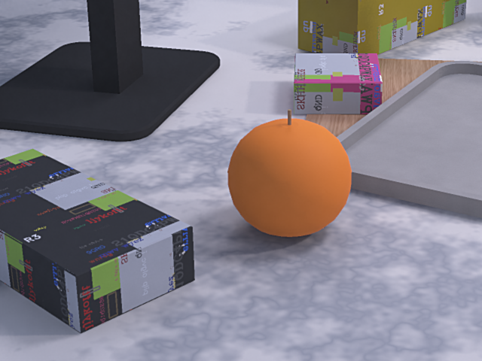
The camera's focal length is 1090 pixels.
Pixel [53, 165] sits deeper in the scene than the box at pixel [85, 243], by 105 mm.
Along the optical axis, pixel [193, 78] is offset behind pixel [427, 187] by 233 mm.
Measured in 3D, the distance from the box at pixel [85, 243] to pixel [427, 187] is 255 mm.
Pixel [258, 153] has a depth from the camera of 698 mm.
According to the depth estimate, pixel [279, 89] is 997 mm from the camera.
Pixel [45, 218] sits 678 mm from the camera.
